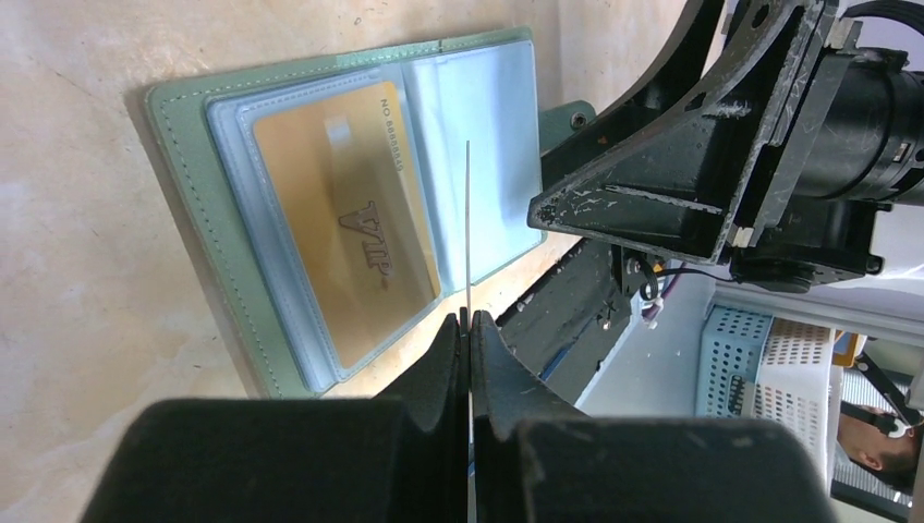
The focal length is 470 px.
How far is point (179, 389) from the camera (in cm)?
12.9
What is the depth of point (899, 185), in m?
0.195
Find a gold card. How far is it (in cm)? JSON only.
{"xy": [335, 147], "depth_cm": 14.4}
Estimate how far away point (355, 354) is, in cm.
16.3
